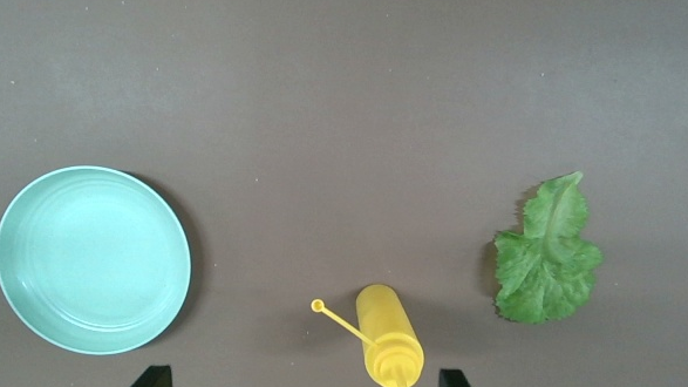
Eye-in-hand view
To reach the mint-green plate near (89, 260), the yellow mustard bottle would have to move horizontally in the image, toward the left.
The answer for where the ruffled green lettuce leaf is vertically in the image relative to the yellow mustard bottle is up.
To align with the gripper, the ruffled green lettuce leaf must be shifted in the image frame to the left.
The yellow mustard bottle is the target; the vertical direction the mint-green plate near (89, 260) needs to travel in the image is down.
